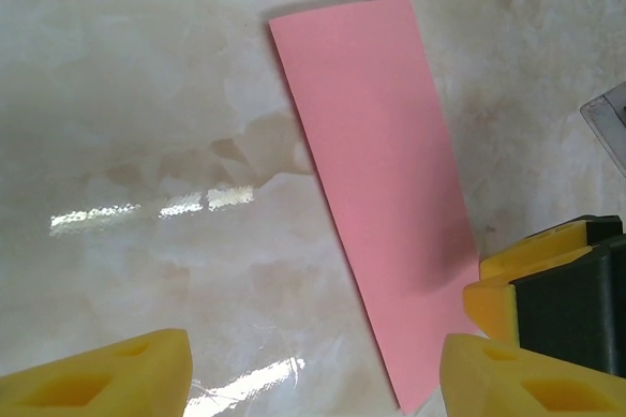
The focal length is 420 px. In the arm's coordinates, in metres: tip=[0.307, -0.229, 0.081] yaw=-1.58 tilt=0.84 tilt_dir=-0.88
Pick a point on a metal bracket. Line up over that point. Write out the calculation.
Metal bracket: pixel (621, 130)
Spot straight below the gripper: (190, 303)
Offset right in the picture: about 0.131 m
Offset up in the picture: about 0.063 m
Picture right, in the arm's axes = (cos(yaw), sin(yaw)) = (cos(-1.58), sin(-1.58)) = (-0.009, -1.000)
Picture up, in the arm's axes = (-sin(yaw), cos(yaw)) = (1.000, -0.009)
Move = offset right * picture right + offset up * picture up = 0.131 * (-0.009, -1.000) + 0.063 * (1.000, -0.009) = (0.062, -0.132) m
Goal = tip + move = (0.307, -0.229) + (0.062, -0.132) = (0.369, -0.361) m
Distance to move = sqrt(0.062^2 + (-0.132)^2) = 0.146 m
Lined up before moving (within 0.02 m)? 0.146 >= 0.02, so no
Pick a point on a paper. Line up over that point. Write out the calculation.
Paper: pixel (381, 173)
Spot straight below the gripper: (190, 303)
Offset right in the picture: about 0.094 m
Offset up in the picture: about 0.051 m
Picture right, in the arm's axes = (cos(yaw), sin(yaw)) = (cos(-1.58), sin(-1.58)) = (-0.009, -1.000)
Picture up, in the arm's axes = (-sin(yaw), cos(yaw)) = (1.000, -0.009)
Move = offset right * picture right + offset up * picture up = 0.094 * (-0.009, -1.000) + 0.051 * (1.000, -0.009) = (0.050, -0.094) m
Goal = tip + move = (0.307, -0.229) + (0.050, -0.094) = (0.357, -0.323) m
Distance to move = sqrt(0.050^2 + (-0.094)^2) = 0.106 m
Lined up before moving (within 0.02 m)? 0.106 >= 0.02, so no
